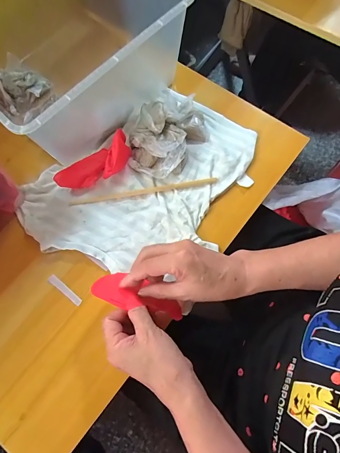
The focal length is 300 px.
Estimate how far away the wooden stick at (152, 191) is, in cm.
45.4
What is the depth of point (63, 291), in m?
0.420
